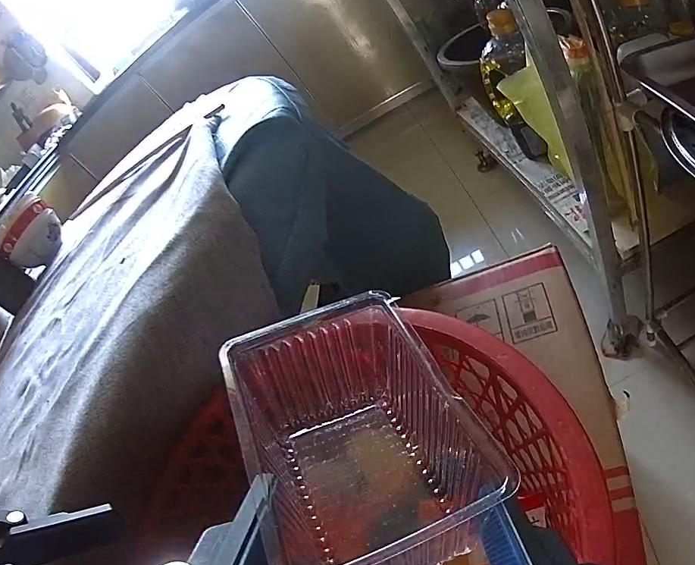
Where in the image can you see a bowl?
(32, 229)

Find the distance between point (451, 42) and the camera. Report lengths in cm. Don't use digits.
ninety-one centimetres

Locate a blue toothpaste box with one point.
not in the image

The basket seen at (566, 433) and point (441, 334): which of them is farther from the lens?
point (441, 334)

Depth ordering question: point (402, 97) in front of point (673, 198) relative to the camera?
no

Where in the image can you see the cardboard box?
(527, 297)

